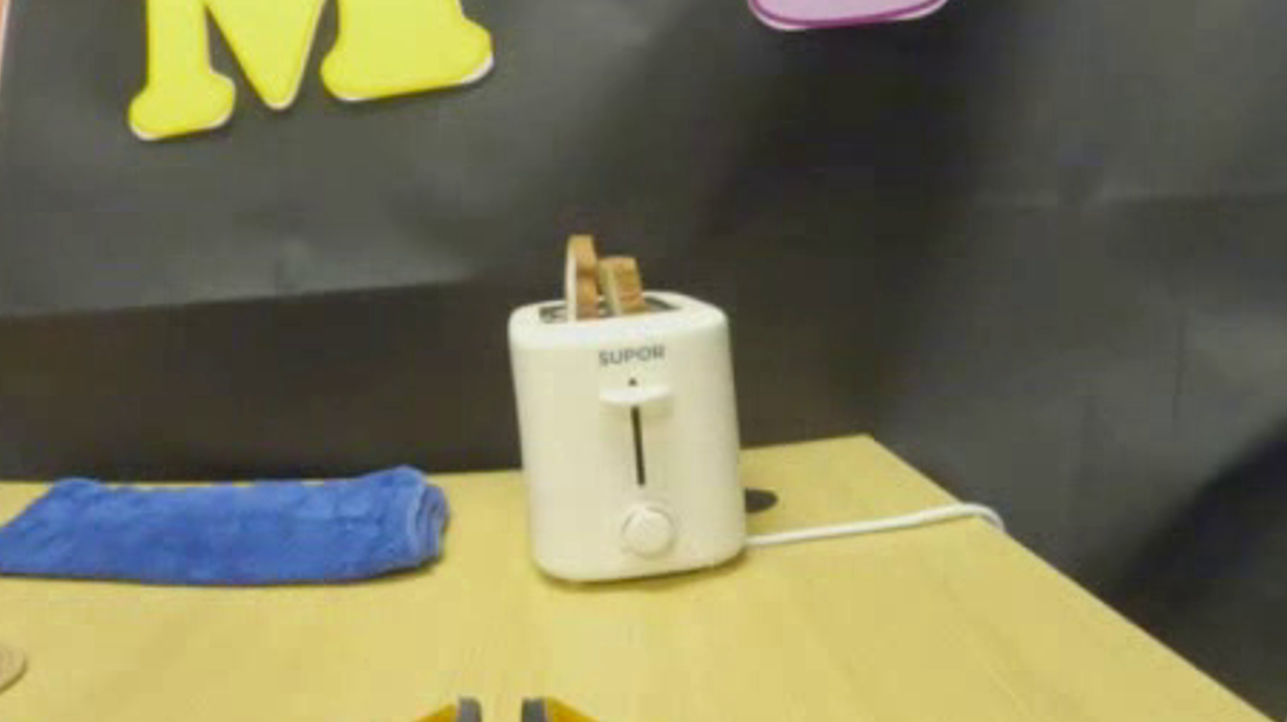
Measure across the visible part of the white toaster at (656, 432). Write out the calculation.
Physical size ≈ 12.3 cm
Edge pixels: (522, 447), (739, 423)
Size in pixels = sqrt((739 - 522)^2 + (447 - 423)^2) = 218 px
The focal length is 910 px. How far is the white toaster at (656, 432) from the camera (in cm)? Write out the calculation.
Distance from the camera = focal length * physical size / size in pixels = 910 * 12.3 / 218 = 51.3 cm
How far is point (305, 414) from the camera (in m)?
0.779
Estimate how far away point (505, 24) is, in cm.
72.1
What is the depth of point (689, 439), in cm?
49.0
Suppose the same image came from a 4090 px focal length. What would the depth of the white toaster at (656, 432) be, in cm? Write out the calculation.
Distance from the camera = focal length * physical size / size in pixels = 4090 * 12.3 / 218 = 230.8 cm
